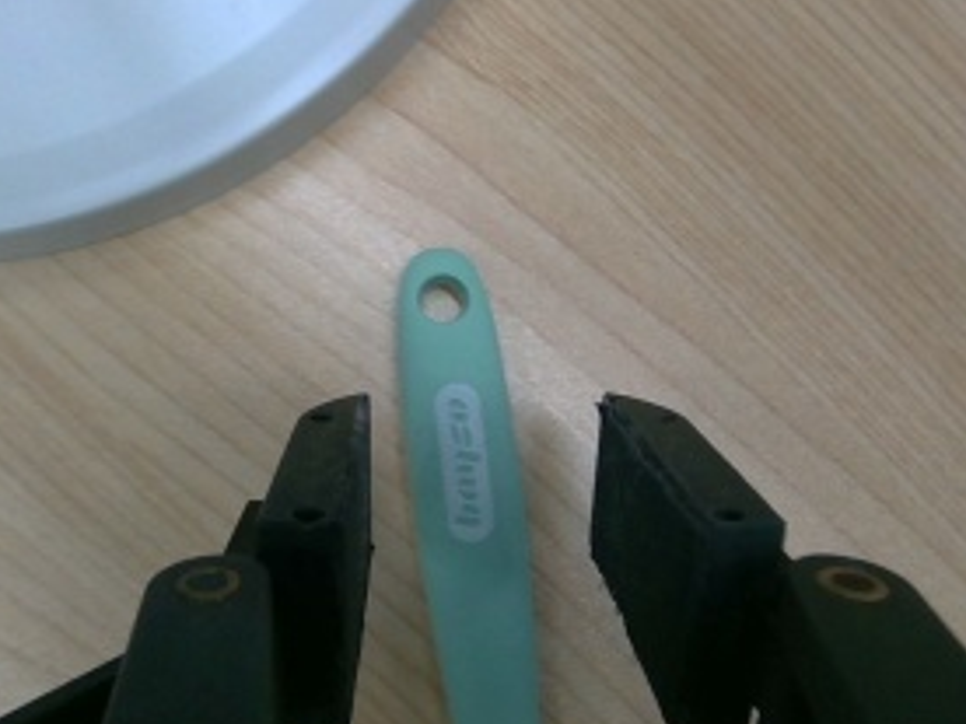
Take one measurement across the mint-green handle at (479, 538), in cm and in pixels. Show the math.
Actual size ≈ 1.7 cm
Opposite edges: (423, 546), (527, 533)
Apparent size = √((527 − 423)² + (546 − 533)²) = 105 px
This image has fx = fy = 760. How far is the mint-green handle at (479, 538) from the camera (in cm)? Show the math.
Depth = focal length × actual size / apparent size = 760 × 1.7 / 105 = 12.3 cm
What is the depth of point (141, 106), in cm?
11.9
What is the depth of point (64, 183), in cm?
11.8
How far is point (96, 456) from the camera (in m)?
0.126
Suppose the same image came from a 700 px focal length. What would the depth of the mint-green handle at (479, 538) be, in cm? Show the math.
Depth = focal length × actual size / apparent size = 700 × 1.7 / 105 = 11.3 cm
